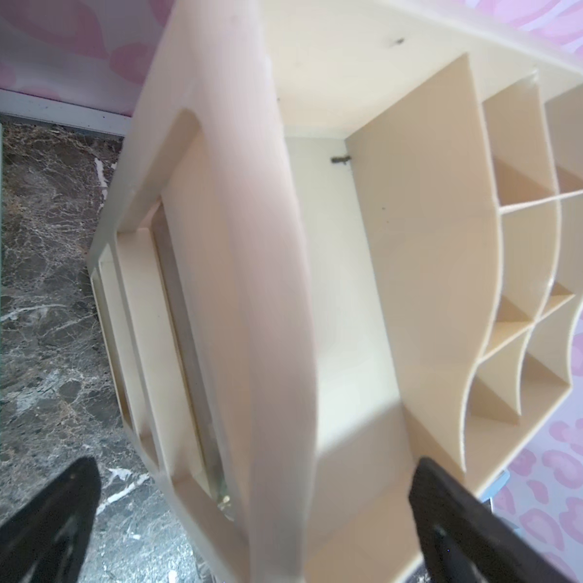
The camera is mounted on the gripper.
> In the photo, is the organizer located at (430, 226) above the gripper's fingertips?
Yes.
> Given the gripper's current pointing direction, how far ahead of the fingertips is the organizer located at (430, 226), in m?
Around 0.050 m forward.
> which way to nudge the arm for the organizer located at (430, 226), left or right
Right, that's it.
